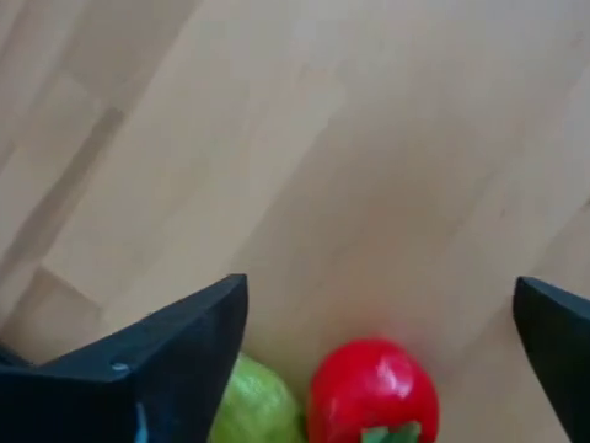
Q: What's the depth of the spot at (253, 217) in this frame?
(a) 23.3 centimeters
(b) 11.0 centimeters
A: (a)
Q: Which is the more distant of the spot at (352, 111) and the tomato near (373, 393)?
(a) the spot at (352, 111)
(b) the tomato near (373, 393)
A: (a)
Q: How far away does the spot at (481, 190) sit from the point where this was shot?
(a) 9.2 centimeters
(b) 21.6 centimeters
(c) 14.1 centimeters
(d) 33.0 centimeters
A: (b)
